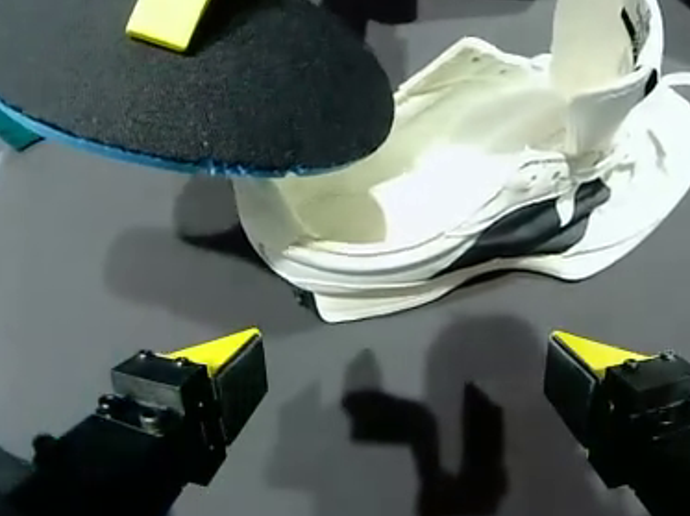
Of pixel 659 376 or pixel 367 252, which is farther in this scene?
pixel 367 252

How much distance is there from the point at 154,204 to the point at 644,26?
344 mm

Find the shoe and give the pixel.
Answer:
(492, 182)

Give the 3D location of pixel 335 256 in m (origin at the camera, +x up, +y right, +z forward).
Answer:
(0.001, -0.004, 0.160)

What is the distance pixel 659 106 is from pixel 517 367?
0.597 ft

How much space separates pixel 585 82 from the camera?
0.137 m

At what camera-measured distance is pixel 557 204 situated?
0.160m

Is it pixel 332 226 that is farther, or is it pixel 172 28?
pixel 332 226

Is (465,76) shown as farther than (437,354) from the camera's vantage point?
No

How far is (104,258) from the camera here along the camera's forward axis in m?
0.304

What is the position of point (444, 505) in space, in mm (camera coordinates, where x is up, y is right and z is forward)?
(-150, 49, 194)

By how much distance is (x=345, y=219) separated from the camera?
0.550ft

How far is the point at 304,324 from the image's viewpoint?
0.810ft

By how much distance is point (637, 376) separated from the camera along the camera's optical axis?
6.3cm

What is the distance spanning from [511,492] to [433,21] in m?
0.377

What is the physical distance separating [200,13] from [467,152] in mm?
148

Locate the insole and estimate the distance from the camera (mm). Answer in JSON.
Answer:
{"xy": [124, 54], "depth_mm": 90}

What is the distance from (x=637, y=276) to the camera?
0.202 meters

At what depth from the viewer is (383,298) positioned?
0.219 m
